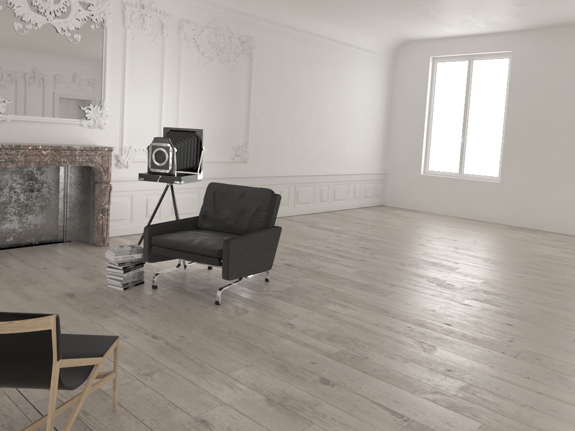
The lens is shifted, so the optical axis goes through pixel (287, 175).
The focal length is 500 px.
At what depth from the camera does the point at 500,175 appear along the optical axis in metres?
10.1

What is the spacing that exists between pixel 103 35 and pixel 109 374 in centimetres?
495

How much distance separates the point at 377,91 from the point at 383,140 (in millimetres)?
1168

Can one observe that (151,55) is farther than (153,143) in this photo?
Yes

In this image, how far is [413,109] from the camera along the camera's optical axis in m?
11.3

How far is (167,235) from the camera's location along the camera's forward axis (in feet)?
15.1

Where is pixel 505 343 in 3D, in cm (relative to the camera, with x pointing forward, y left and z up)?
(385, -169, -130)

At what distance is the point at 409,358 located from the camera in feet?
11.4

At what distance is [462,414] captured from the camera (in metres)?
2.79

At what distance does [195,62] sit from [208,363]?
5.21 meters

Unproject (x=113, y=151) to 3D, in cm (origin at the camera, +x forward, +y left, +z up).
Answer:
(663, 232, 32)

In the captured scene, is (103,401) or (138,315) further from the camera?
(138,315)

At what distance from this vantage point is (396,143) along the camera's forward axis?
38.0 feet

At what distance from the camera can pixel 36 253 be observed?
18.5 ft

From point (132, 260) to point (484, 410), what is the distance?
10.5 ft

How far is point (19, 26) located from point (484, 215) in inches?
348

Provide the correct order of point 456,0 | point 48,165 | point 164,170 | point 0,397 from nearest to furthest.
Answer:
point 0,397, point 164,170, point 48,165, point 456,0

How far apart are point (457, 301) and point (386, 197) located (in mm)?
7043

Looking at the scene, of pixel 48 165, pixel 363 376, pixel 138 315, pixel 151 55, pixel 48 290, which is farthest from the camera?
pixel 151 55

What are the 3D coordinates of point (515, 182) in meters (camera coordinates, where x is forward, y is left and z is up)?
(9.83, -4.51, -0.12)

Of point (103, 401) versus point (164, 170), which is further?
point (164, 170)

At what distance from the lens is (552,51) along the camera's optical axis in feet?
30.7

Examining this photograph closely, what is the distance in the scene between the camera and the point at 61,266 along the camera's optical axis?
5197 mm
